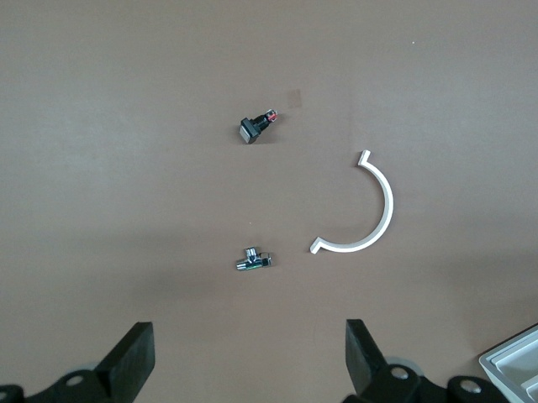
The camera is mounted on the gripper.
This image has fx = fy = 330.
Please estimate the fingertips' distance from the white curved strip.
(1) 3.6 inches (2) 15.7 inches (3) 7.5 inches (4) 1.7 inches
2
